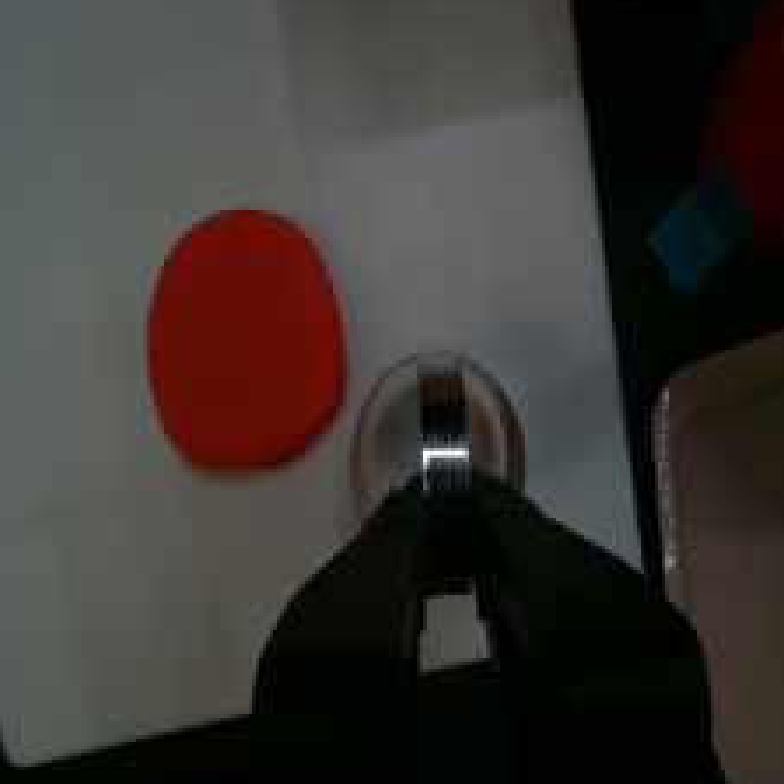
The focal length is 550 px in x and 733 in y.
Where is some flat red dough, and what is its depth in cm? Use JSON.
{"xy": [250, 337], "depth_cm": 21.8}
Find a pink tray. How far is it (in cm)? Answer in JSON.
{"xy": [771, 477], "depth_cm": 23.6}
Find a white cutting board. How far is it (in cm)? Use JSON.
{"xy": [425, 162], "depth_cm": 21.7}
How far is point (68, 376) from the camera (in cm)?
22.9
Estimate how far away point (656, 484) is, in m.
0.226
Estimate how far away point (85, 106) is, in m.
0.222
